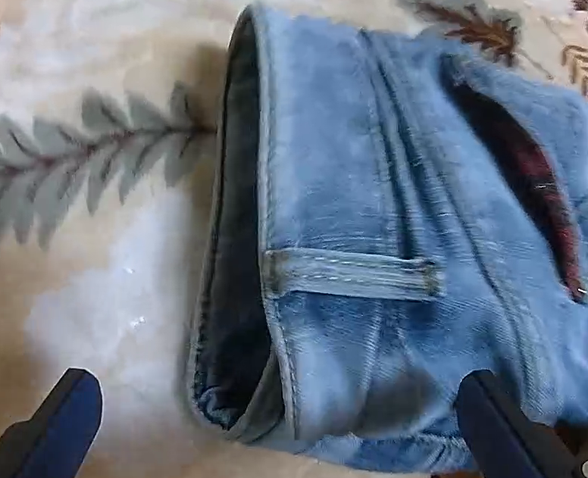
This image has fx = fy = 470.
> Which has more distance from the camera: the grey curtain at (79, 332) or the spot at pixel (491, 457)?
I don't see the grey curtain anywhere in the frame.
> folded jeans visible?
Yes
